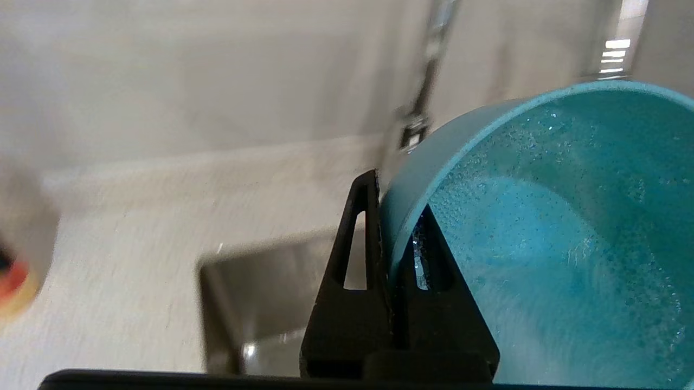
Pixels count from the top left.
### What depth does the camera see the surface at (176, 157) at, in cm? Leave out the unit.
42.1

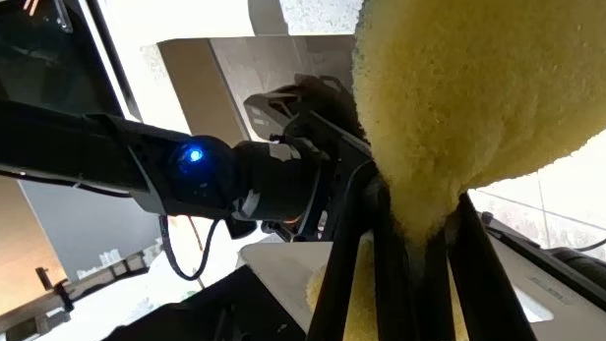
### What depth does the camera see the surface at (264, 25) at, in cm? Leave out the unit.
67.1

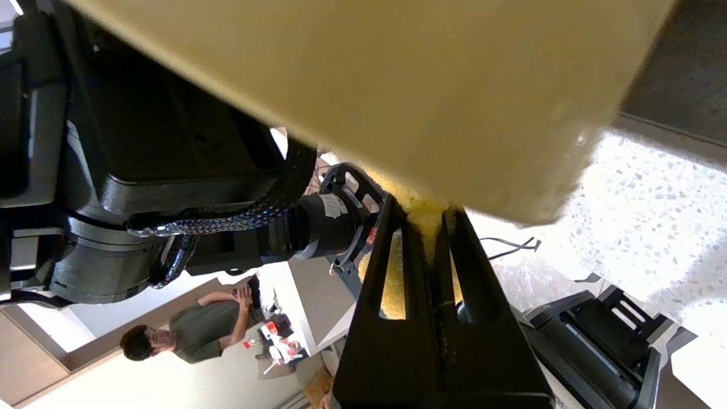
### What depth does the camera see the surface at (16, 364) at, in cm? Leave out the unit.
293.5

